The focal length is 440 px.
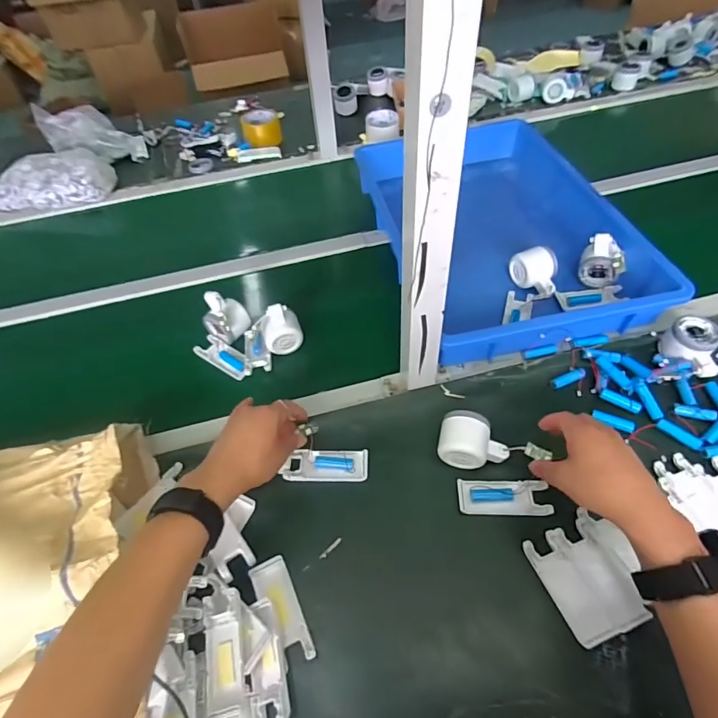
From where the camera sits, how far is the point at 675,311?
2.416 feet

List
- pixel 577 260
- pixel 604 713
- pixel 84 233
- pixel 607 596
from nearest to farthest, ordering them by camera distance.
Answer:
pixel 604 713
pixel 607 596
pixel 577 260
pixel 84 233

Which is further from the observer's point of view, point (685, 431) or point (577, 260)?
point (577, 260)

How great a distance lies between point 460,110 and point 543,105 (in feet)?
3.697

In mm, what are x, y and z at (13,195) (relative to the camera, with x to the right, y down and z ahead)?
(-836, -395, 1061)

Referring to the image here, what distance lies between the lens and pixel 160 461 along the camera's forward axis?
1.918 ft

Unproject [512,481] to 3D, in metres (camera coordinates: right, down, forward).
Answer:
(0.185, 0.147, 0.529)

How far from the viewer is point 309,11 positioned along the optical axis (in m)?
0.874

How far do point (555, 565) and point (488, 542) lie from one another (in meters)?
0.071

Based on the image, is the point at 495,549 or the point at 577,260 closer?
the point at 495,549

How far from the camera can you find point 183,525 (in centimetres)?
36.0

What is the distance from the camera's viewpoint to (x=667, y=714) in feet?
1.310

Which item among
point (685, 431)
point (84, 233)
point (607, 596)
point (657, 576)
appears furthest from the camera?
point (84, 233)

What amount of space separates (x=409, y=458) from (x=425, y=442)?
30 mm

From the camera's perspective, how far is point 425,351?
0.557 m

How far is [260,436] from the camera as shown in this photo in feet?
1.475

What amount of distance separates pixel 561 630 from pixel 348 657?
0.216 meters

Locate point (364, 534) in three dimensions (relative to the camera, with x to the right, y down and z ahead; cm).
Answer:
(0.6, 20.4, 50.9)

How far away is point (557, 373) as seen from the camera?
2.067 ft

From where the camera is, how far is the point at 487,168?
102.4 cm

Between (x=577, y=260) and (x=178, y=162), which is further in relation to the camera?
(x=178, y=162)

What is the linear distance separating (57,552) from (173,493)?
15.5 cm

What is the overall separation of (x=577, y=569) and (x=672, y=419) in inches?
9.95
